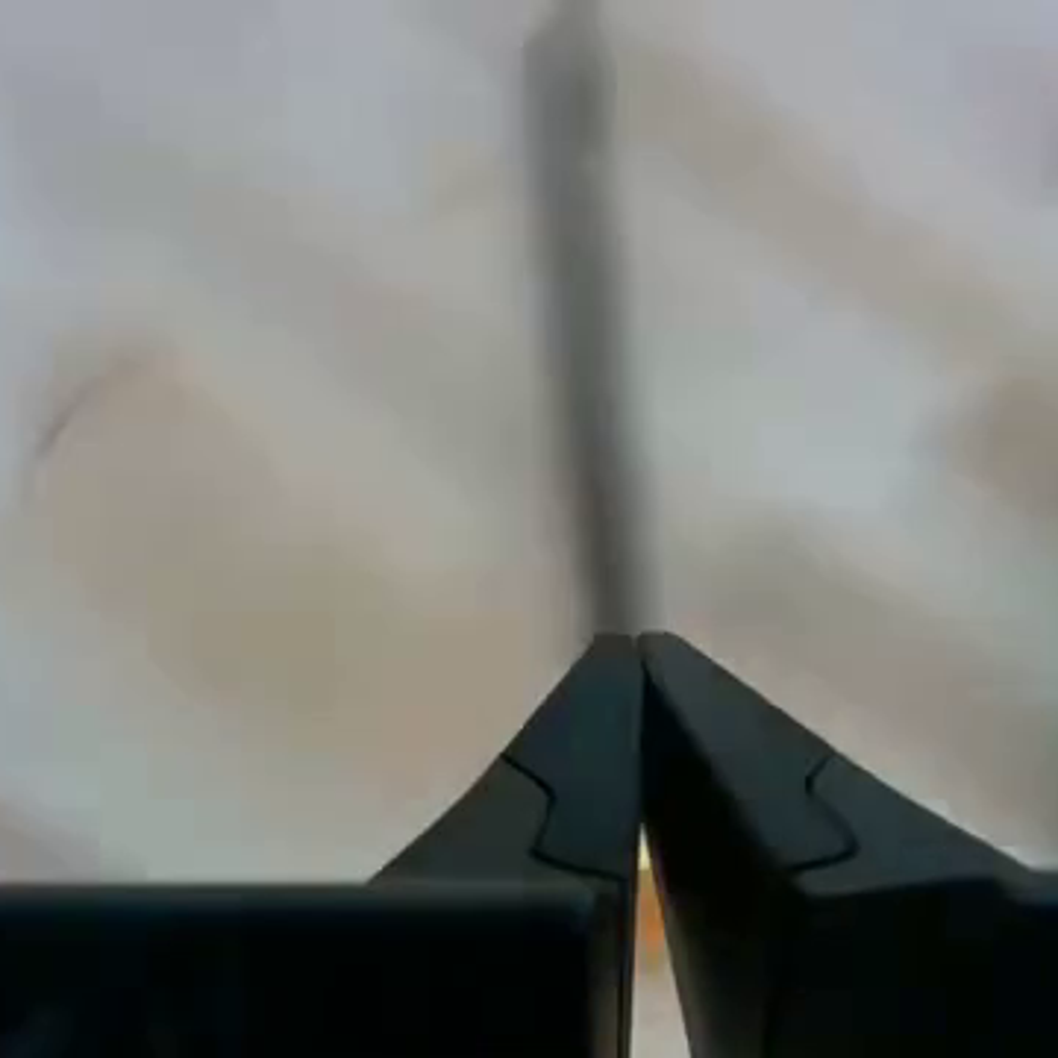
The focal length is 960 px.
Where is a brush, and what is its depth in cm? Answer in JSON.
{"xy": [577, 295], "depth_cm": 18.1}
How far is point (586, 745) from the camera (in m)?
0.08
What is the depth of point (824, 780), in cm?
7.2
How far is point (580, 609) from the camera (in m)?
0.18
